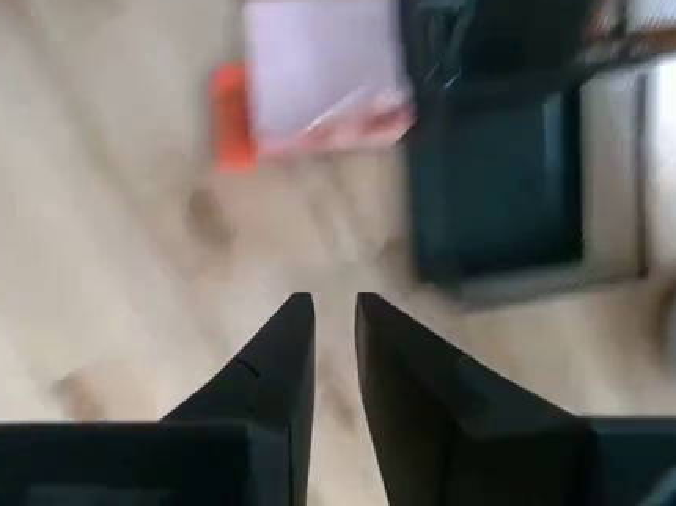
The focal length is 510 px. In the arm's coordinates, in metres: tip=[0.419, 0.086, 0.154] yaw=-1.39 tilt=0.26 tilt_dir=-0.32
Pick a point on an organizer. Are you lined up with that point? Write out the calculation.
Organizer: pixel (507, 176)
Spot straight below the gripper: (276, 222)
Gap right in the image: about 0.128 m
Gap up in the image: about 0.021 m
Image right, in the arm's axes = (cos(yaw), sin(yaw)) = (cos(-1.39), sin(-1.39)) = (0.180, -0.984)
Image up, in the arm's axes = (-sin(yaw), cos(yaw)) = (0.984, 0.180)
Move = gap right * image right + gap up * image up = 0.128 * (0.180, -0.984) + 0.021 * (0.984, 0.180) = (0.044, -0.122) m
New position = tip + move = (0.419, 0.086) + (0.044, -0.122) = (0.463, -0.036) m
Distance to move = sqrt(0.044^2 + (-0.122)^2) = 0.130 m
Lined up (within 0.02 m)? 0.130 >= 0.02, so no
